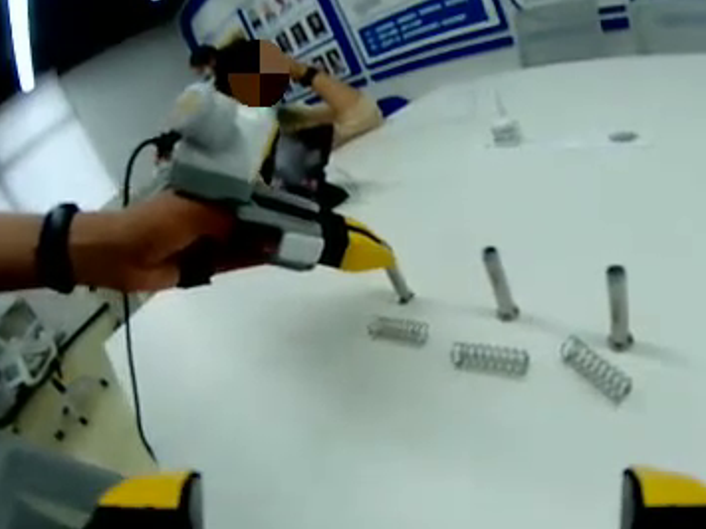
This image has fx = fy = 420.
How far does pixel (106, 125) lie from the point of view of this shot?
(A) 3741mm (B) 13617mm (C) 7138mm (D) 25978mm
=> A
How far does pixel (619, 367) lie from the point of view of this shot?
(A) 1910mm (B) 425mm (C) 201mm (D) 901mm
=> C
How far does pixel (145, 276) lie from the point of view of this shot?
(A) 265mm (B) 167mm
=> A
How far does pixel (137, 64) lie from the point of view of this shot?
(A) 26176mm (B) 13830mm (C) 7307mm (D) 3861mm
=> D
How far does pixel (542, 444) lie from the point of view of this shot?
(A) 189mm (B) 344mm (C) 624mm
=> A
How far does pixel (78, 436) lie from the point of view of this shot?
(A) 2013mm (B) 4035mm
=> A
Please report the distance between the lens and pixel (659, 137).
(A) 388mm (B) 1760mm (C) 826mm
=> A
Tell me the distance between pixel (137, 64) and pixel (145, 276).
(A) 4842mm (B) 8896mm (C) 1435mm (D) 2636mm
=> A
